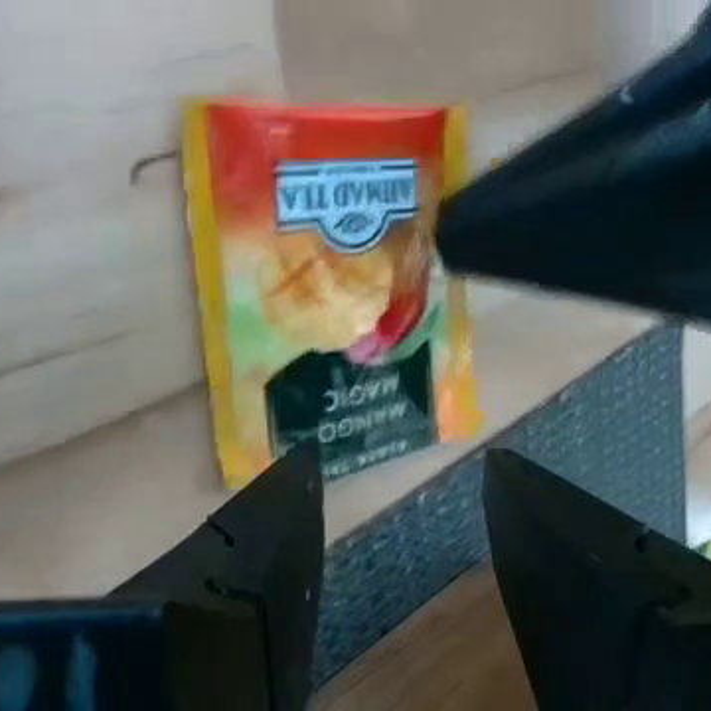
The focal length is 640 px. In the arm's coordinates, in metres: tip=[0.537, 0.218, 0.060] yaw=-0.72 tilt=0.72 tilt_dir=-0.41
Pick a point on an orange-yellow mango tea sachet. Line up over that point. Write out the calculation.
Orange-yellow mango tea sachet: pixel (334, 309)
Where the gripper would land: (314, 439)
Gap right in the picture ≈ 0.004 m
Gap up in the picture ≈ 0.026 m
Picture right, in the arm's axes = (cos(yaw), sin(yaw)) = (cos(-0.72), sin(-0.72)) = (0.752, -0.659)
Picture up, in the arm's axes = (-sin(yaw), cos(yaw)) = (0.659, 0.752)
Move = gap right × picture right + gap up × picture up = 0.004 × (0.752, -0.659) + 0.026 × (0.659, 0.752) = (0.020, 0.017) m
Target = tip + move = (0.537, 0.218) + (0.020, 0.017) = (0.557, 0.235) m
Distance to move = √(0.020² + 0.017²) = 0.026 m
Lined up already (within 0.02 m)? 0.026 ≥ 0.02, so no
